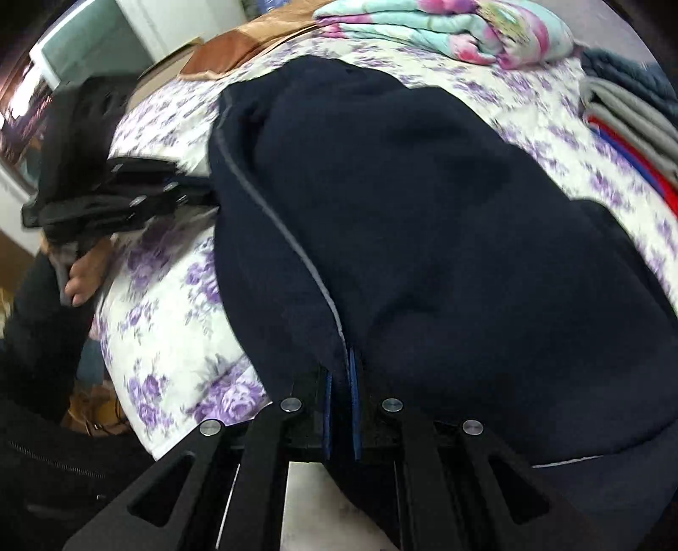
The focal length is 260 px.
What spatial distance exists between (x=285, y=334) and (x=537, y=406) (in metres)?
0.117

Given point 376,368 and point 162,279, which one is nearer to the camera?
point 376,368

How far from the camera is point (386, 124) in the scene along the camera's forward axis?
0.121m

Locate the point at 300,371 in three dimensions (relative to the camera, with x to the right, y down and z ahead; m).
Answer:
(-0.017, 0.035, 0.106)

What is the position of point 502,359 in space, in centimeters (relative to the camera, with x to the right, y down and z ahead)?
(6.6, 2.9, 8.9)

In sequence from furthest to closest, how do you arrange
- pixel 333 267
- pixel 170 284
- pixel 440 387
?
pixel 170 284 → pixel 333 267 → pixel 440 387

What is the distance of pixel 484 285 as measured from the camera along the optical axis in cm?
9.9

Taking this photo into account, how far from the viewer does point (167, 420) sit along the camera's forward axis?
118 millimetres

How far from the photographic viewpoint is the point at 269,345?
0.379ft

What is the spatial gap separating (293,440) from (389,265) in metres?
0.079

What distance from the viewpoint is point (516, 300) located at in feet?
0.306

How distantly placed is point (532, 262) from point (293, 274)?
0.111m

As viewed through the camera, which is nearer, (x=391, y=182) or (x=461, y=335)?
(x=461, y=335)

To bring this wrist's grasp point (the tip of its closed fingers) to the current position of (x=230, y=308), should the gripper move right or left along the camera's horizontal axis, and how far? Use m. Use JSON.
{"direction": "left", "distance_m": 0.061}

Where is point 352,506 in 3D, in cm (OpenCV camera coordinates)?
(0.5, 10.4, 9.2)

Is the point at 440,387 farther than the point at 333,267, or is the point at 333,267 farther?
the point at 333,267

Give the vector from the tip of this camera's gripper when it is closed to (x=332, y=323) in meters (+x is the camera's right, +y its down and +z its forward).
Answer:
(-0.005, -0.022, -0.023)

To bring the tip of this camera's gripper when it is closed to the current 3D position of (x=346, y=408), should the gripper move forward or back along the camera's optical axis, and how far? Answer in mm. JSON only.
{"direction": "back", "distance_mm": 40}

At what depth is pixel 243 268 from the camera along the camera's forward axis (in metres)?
0.127

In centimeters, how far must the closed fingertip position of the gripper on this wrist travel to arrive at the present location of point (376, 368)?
3.4

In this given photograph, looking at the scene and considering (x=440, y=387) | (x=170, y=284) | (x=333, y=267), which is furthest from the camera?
(x=170, y=284)

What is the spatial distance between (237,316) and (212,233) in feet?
0.231

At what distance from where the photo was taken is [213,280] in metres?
0.144

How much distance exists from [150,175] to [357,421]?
214 millimetres

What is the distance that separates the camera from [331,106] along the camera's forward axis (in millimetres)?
128

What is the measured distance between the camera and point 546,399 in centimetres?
7.8

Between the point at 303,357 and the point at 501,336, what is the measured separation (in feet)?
0.274
